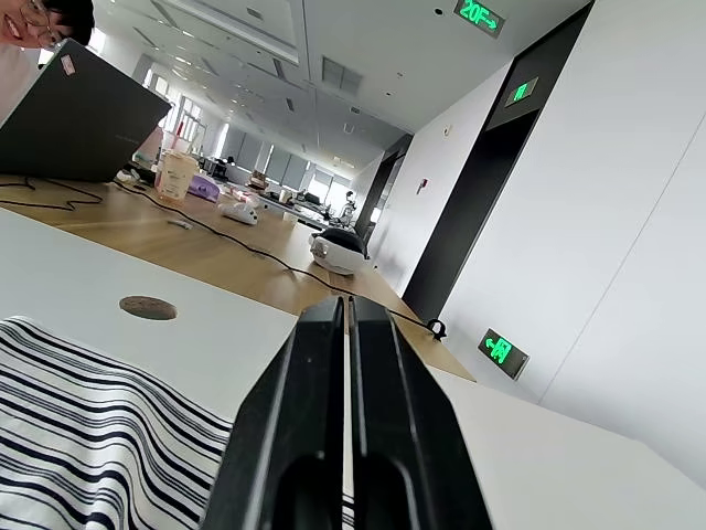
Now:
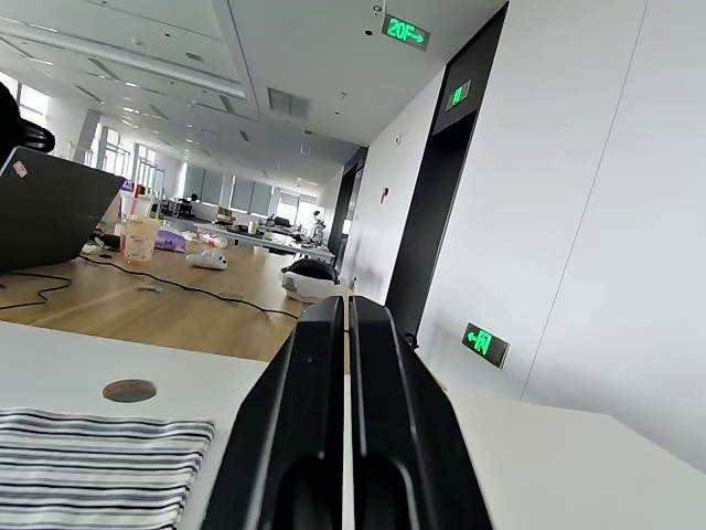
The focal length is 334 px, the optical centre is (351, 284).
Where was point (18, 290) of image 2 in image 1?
[47, 195]
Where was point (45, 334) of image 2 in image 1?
[67, 237]
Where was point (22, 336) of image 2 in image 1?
[42, 234]
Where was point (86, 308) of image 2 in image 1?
[113, 226]
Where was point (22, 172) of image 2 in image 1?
[69, 70]
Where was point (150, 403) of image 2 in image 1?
[168, 324]
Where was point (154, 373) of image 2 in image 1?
[176, 299]
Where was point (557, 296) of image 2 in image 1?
[593, 315]
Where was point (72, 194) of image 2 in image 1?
[116, 110]
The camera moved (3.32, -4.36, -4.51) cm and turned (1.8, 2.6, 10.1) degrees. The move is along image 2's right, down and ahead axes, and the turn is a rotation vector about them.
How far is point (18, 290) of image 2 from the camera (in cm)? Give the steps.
Match in image 1: (47, 195)
Lens distortion: small
With the camera's turn undone = (47, 195) rotated by (-1.8, -2.6, -10.1) degrees = (9, 260)
Parallax in y = 260 − 290 = -30 px
Pixels from centre = 260 − 284 = -24 px
Depth = (focal length × move down − pixels from centre × move ahead) ÷ parallax = (334 × (-4.36) − (-24) × (-4.51)) ÷ (-30) = (-1456.24 − 108.24) ÷ (-30) = -1564.48 ÷ (-30) = 52.1 cm
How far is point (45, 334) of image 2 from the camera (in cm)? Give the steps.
Match in image 1: (67, 237)
Lens distortion: small
With the camera's turn undone = (67, 237) rotated by (-1.8, -2.6, -10.1) degrees = (37, 300)
Parallax in y = 300 − 334 = -34 px
Pixels from centre = 300 − 284 = 16 px
Depth = (focal length × move down − pixels from centre × move ahead) ÷ parallax = (334 × (-4.36) − 16 × (-4.51)) ÷ (-34) = (-1456.24 − (-72.16)) ÷ (-34) = -1384.08 ÷ (-34) = 40.7 cm
